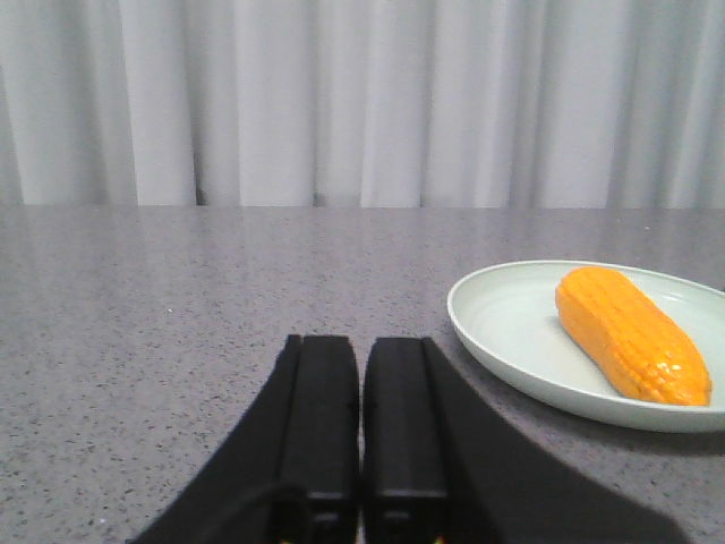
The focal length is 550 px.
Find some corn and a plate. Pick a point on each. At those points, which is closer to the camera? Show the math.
Corn: at (648, 357), depth ≈ 28.4 cm
Plate: at (502, 308), depth ≈ 39.8 cm
Comparison: 28.4 < 39.8
Closer to the camera: corn
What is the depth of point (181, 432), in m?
0.273
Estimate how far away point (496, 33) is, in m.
0.649
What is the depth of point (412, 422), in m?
0.089
